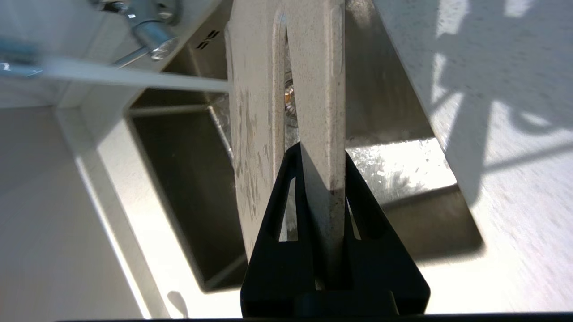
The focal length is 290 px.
<question>Tell me the distance from the viewpoint to the point at (525, 198).
[A] 0.730 metres
[B] 0.243 metres
[C] 0.421 metres
[D] 0.140 metres</question>
<answer>B</answer>
<question>What distance separates the point at (486, 263) from the camera?
[A] 0.537 metres
[B] 0.271 metres</question>
<answer>B</answer>
<question>The point at (102, 223) is how far from the camera?
[A] 1.440 metres
[B] 0.655 metres
[C] 0.298 metres</question>
<answer>B</answer>
<question>What is the distance between the point at (39, 14) and the point at (486, 263), measured point to point?
[A] 0.414 metres
[B] 0.642 metres</question>
<answer>B</answer>
<question>how far is the point at (525, 198) from the point at (521, 52) in real life
[A] 0.121 metres
[B] 0.064 metres</question>
<answer>A</answer>
<question>what depth is the point at (139, 123) at
[A] 0.610 metres
[B] 0.313 metres</question>
<answer>A</answer>
<question>How long would a straight line from the point at (107, 210) to the point at (139, 123) be?
[A] 0.053 metres
[B] 0.107 metres
[C] 0.218 metres</question>
<answer>C</answer>
